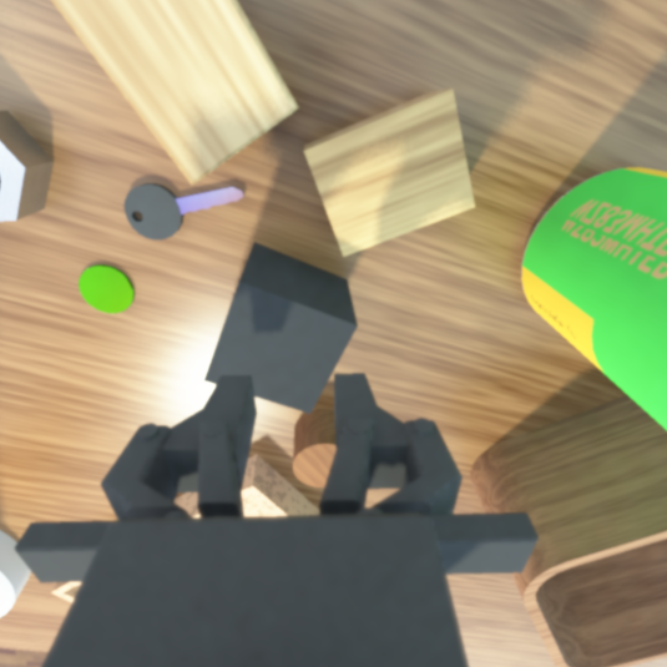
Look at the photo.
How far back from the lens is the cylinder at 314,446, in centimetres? 18.2 cm
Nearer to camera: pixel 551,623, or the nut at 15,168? The nut at 15,168
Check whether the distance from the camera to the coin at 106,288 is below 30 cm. Yes
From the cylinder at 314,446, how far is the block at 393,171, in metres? 0.119 m
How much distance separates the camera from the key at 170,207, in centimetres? 14.7 cm
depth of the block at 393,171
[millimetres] 130 mm
